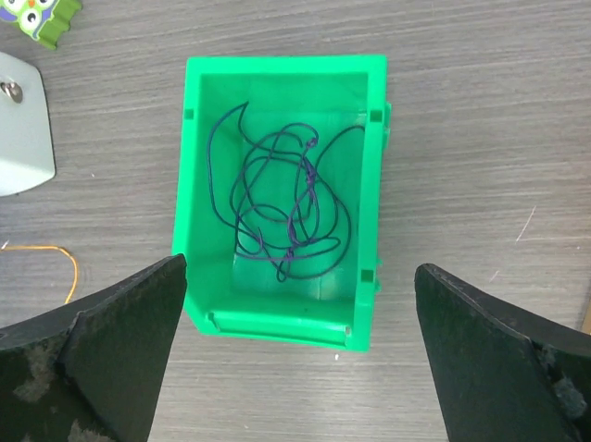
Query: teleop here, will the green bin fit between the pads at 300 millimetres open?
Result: Yes
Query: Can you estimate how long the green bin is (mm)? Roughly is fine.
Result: 181 millimetres
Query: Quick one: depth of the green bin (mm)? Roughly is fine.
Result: 243 millimetres
